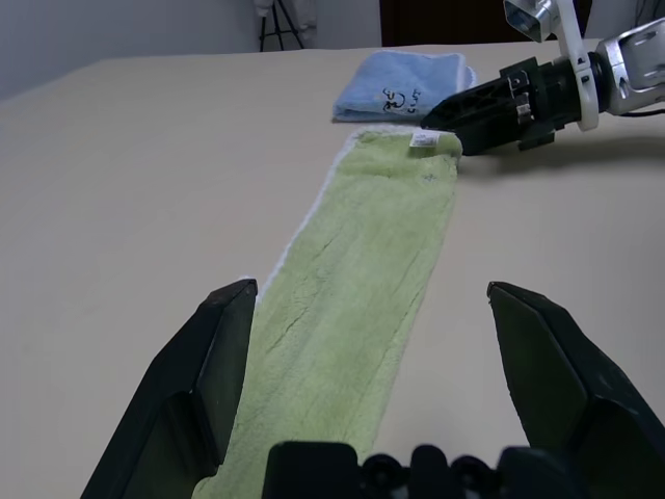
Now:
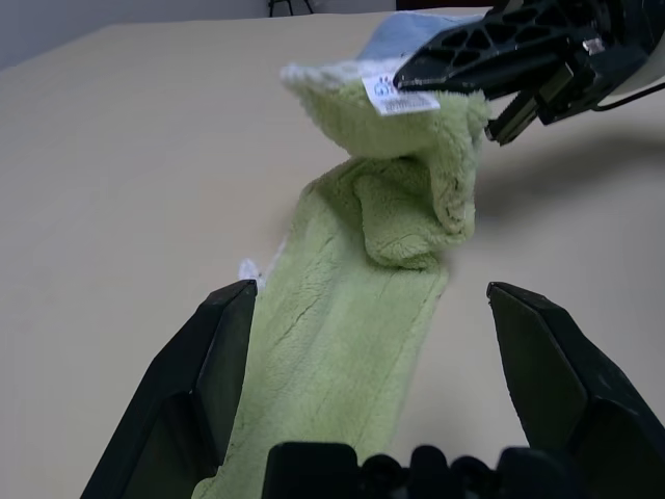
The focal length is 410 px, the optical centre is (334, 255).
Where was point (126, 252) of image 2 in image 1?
[123, 270]
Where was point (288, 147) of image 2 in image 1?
[279, 172]
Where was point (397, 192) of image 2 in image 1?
moved
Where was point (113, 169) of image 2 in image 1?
[110, 192]
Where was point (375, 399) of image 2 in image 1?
[359, 402]
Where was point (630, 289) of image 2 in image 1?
[589, 302]
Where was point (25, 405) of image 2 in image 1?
[25, 414]
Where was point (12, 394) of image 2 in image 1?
[12, 404]
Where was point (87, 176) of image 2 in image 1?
[85, 198]
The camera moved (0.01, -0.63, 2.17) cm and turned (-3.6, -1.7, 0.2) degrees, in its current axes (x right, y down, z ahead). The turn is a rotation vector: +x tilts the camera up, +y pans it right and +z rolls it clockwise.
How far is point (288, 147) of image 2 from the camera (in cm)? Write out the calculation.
Match in image 1: (279, 172)
Lens distortion: small
Corrected for the turn = (279, 172) rotated by (3.6, 1.7, -0.2) degrees = (290, 145)
Disparity in x = 290 − 288 = 2 px, too small to triangulate
Estimated depth ≈ 42.0 cm
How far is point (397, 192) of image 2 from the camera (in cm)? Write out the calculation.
Match in image 1: it moved, so can't triangulate
Estimated depth ≈ 26.6 cm
